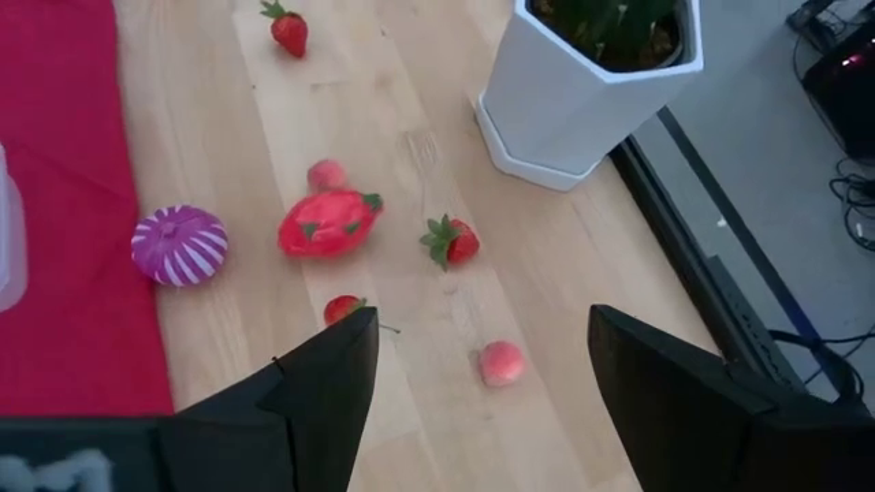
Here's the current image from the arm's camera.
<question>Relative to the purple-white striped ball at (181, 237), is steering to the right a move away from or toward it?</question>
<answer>Away from.</answer>
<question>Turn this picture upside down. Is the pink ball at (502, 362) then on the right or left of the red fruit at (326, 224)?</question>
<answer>Left.</answer>
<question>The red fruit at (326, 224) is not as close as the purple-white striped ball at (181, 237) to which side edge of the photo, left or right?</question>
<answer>Left.</answer>
